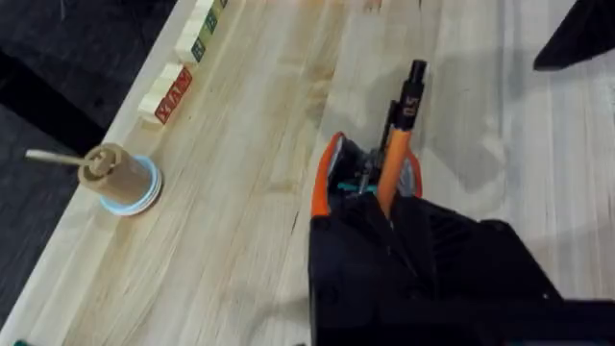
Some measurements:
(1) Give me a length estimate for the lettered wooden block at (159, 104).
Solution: 0.096 m.
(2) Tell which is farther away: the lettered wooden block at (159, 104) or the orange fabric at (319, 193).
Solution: The lettered wooden block.
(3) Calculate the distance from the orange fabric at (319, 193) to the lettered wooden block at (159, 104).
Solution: 0.295 m.
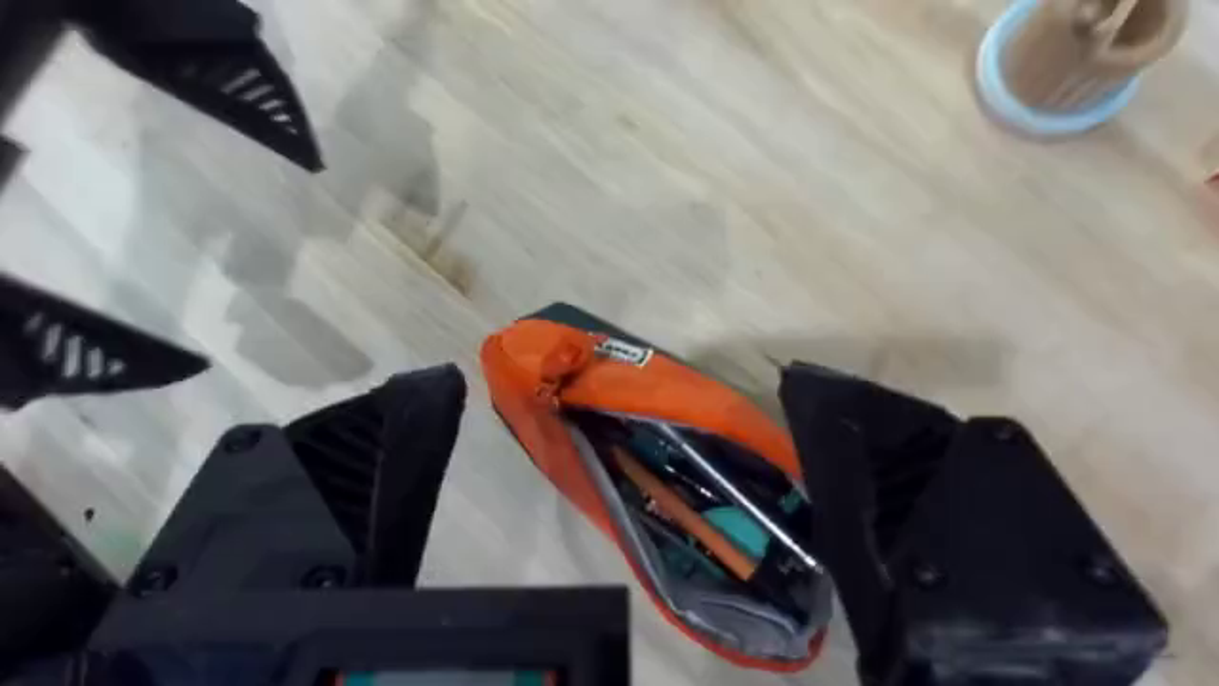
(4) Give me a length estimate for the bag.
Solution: 0.227 m.
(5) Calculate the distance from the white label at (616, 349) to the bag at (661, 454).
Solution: 0.061 m.
